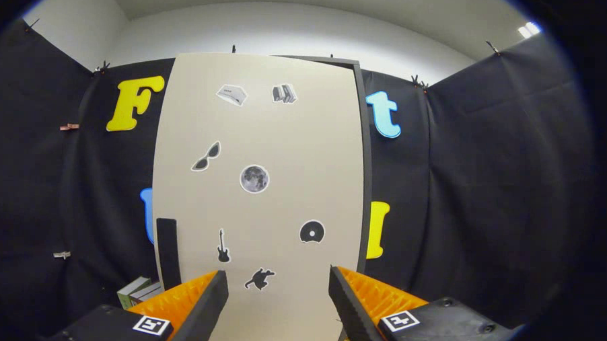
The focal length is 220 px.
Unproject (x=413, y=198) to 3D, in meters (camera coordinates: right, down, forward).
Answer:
(0.475, 0.132, 0.859)

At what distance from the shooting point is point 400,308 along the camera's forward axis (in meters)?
0.081

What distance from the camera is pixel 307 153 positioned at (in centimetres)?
31.8

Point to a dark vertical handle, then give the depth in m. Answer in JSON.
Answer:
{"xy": [167, 250], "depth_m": 0.253}

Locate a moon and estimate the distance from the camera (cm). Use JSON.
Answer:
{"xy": [254, 177], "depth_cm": 30.2}

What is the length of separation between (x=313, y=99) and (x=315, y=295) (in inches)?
14.12

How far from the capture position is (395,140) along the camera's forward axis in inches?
34.12

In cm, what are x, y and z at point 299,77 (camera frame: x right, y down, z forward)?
(-0.2, -17.4, 32.9)

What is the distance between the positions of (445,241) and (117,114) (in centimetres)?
152.5

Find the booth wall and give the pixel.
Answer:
(36, 196)

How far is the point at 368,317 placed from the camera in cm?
7.8

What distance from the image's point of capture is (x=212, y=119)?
0.971 feet

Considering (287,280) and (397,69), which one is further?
(397,69)

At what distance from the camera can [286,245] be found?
0.301 metres

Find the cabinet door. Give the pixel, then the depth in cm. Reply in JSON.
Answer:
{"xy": [258, 211], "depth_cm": 29.8}

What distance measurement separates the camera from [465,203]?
695 millimetres

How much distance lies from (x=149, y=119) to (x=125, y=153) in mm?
182

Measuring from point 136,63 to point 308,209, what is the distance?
3.541 ft

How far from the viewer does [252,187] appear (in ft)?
0.983

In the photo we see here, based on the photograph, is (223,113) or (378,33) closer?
(223,113)
